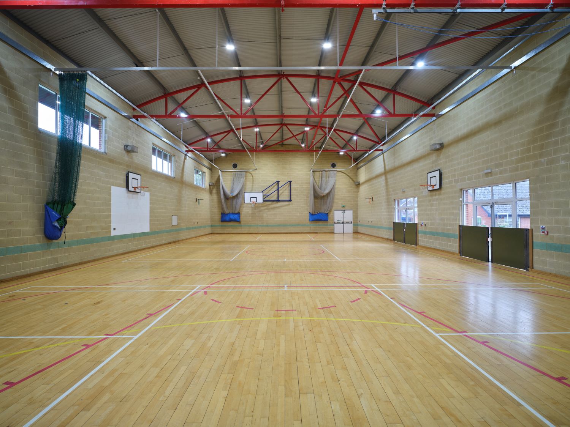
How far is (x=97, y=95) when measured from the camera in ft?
29.0

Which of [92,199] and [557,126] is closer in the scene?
[557,126]

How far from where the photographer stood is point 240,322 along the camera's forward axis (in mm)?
3881

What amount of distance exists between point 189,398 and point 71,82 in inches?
350

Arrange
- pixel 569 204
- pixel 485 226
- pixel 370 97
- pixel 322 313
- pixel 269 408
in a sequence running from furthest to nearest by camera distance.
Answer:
1. pixel 370 97
2. pixel 485 226
3. pixel 569 204
4. pixel 322 313
5. pixel 269 408

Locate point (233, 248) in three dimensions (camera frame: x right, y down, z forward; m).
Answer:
(-2.43, 1.65, 12.61)

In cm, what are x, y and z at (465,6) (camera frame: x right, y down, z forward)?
(355, -407, 526)

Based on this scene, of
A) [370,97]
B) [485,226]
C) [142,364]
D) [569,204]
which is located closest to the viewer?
[142,364]

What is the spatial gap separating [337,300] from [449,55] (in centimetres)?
865

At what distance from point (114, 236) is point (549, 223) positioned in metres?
13.1

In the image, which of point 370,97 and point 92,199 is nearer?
point 92,199

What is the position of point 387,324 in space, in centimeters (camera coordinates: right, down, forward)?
(145, 157, 378)

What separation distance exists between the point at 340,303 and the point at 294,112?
12.4 metres

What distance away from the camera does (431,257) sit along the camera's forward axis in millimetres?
9586

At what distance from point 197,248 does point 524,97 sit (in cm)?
1291

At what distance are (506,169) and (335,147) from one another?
14.5m

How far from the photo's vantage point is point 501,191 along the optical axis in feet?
26.2

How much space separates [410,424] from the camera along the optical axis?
1979mm

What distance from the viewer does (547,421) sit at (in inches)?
79.4

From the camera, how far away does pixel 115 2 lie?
5.26 meters

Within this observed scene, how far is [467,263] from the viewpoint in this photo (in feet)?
27.0

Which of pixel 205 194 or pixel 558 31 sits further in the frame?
pixel 205 194

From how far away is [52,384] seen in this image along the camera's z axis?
2.47 metres
